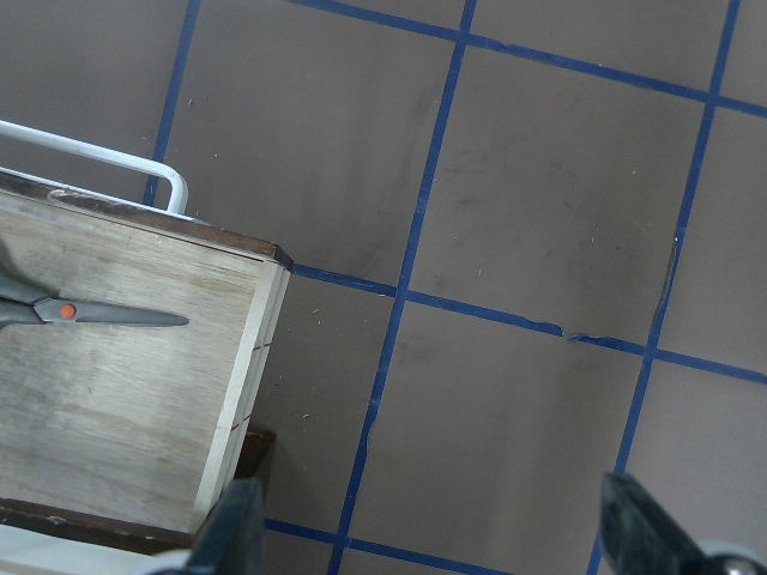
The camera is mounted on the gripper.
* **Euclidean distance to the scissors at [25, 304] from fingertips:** 0.348 m
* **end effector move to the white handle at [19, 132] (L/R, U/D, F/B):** 0.256 m left, then 0.139 m up, then 0.218 m forward
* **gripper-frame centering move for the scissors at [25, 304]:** 0.264 m left, then 0.023 m up
